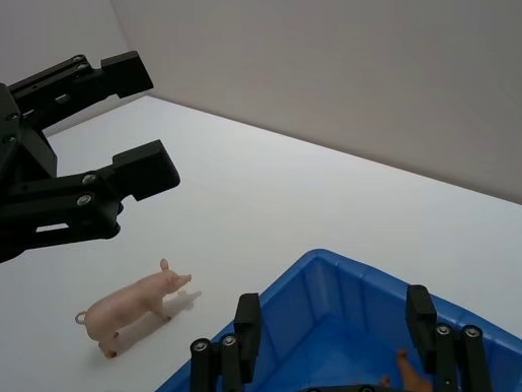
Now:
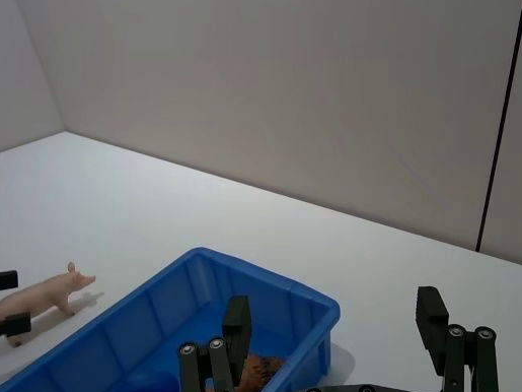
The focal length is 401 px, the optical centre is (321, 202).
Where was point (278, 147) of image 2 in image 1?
[393, 110]
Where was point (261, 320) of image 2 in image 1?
[401, 347]
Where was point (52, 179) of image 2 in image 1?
hidden
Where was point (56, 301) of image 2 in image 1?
[150, 306]
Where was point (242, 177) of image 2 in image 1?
[344, 146]
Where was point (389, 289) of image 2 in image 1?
out of view
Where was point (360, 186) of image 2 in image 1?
[507, 160]
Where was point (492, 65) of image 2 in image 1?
out of view
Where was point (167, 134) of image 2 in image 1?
[255, 97]
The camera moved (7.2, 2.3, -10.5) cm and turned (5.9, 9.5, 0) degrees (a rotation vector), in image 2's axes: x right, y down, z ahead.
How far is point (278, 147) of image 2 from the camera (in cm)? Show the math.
Match in image 1: (393, 110)
Lens distortion: small
Corrected for the turn = (393, 110) rotated by (-5.9, -9.5, 0) degrees = (325, 154)
Disparity in x = 325 − 278 = 47 px
Pixels from centre = 325 − 321 = 4 px
Depth = (focal length × move right − pixels from centre × move ahead) / disparity = (401 × 7.2 − 4 × (-10.5)) / 47 = (2887.2 − (-42)) / 47 = 2929.2 / 47 = 62.3 cm
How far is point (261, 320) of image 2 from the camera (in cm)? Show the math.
Match in image 1: (401, 347)
Lens distortion: small
Corrected for the turn = (401, 347) rotated by (-5.9, -9.5, 0) degrees = (335, 392)
Disparity in x = 335 − 261 = 74 px
Pixels from centre = 335 − 321 = 14 px
Depth = (focal length × move right − pixels from centre × move ahead) / disparity = (401 × 7.2 − 14 × (-10.5)) / 74 = (2887.2 − (-147)) / 74 = 3034.2 / 74 = 41.0 cm
